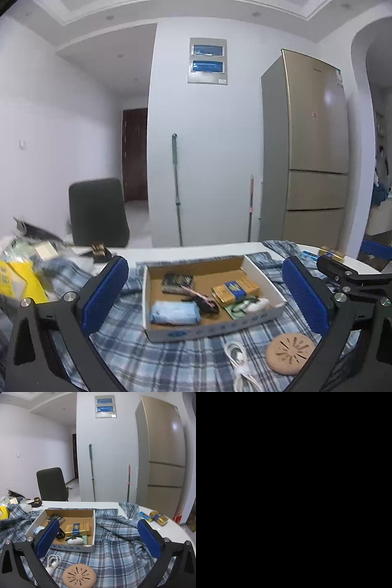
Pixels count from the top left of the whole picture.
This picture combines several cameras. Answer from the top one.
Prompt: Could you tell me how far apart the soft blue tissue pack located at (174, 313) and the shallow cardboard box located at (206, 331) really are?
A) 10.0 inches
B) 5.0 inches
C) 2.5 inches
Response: C

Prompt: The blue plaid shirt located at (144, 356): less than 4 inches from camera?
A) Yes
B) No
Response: B

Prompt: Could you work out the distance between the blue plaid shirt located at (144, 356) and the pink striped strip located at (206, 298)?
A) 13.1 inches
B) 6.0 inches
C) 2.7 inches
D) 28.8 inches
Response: B

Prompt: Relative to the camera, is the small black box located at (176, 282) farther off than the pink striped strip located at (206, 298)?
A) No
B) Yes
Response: B

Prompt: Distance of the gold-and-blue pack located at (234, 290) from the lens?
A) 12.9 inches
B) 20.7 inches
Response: A

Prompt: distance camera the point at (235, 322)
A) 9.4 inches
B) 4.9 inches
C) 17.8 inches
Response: A

